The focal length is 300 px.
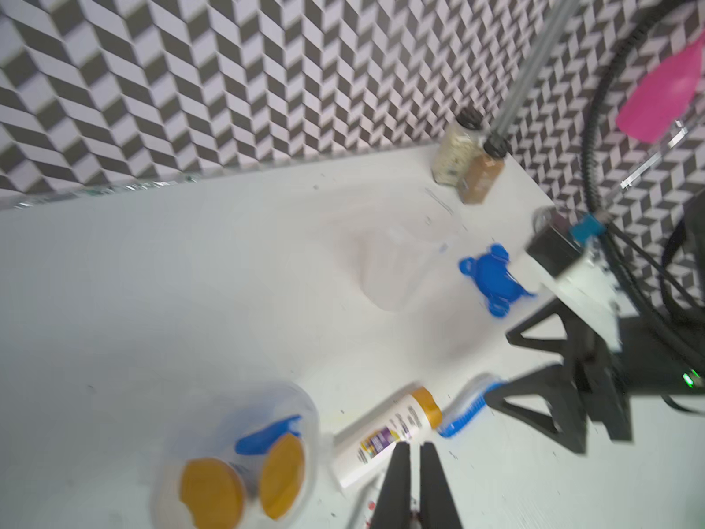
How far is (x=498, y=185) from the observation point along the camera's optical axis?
0.58 meters

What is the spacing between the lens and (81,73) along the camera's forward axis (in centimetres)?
35.3

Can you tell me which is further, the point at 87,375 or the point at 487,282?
the point at 487,282

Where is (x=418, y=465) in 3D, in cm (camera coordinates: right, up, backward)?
(6.8, -19.3, -28.5)

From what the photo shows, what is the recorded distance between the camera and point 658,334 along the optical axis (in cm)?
15.9

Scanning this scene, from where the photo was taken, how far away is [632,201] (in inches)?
19.98

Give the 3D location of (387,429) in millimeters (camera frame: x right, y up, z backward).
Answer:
(35, -151, -278)

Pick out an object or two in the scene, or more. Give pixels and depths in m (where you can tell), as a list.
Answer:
- open cup (257, 410): 0.299 m
- packed toothbrush (265, 436)

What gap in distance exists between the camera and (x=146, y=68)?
369mm

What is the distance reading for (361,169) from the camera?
52.2 centimetres

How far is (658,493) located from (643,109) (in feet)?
1.72

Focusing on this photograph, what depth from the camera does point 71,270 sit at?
0.36 meters

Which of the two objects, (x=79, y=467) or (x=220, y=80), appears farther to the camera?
(x=220, y=80)

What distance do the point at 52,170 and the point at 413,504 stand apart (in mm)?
509

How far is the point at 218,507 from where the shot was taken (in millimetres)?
159

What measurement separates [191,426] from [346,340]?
0.526 ft

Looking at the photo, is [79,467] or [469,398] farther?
[469,398]

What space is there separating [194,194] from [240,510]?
372 millimetres
